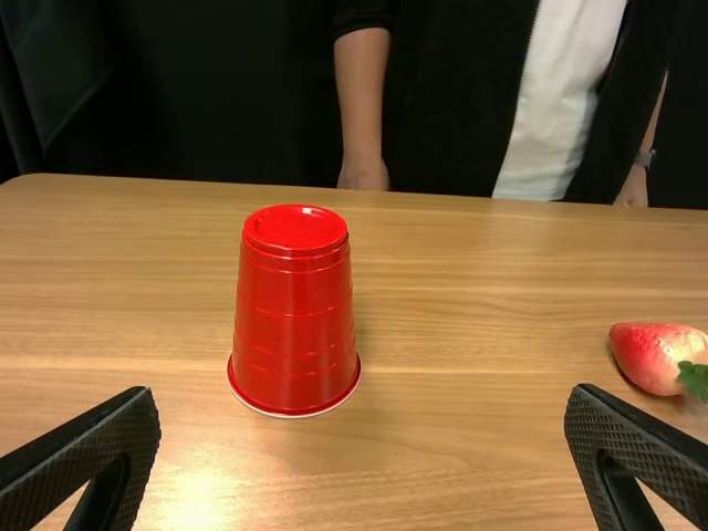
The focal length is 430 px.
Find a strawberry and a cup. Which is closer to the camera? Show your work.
Strawberry: pixel (659, 356), depth ≈ 29.6 cm
Cup: pixel (293, 362), depth ≈ 26.0 cm
Depths: 26.0 < 29.6
Closer: cup
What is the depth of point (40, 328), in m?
0.324
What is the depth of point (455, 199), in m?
0.614
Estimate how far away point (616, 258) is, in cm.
50.1
